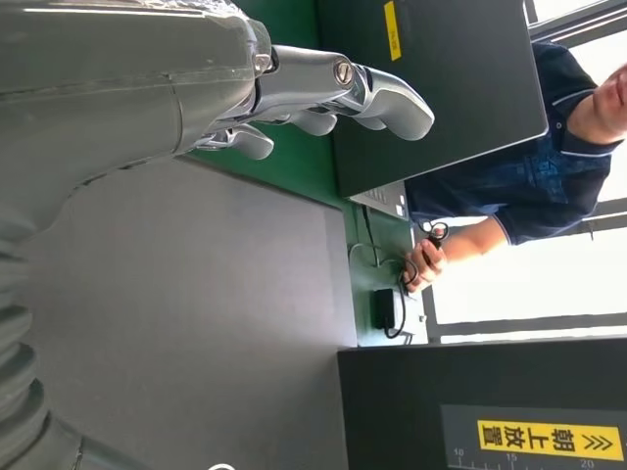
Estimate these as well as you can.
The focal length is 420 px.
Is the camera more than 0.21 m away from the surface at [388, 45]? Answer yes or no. yes
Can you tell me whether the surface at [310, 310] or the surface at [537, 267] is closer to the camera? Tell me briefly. I'd say the surface at [310, 310].
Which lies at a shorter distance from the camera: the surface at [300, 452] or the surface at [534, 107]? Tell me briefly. The surface at [300, 452] is nearer.
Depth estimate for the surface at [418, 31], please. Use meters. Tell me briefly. Estimated at 0.478 m.
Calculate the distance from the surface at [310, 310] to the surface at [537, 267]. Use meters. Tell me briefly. About 2.758 m apart.
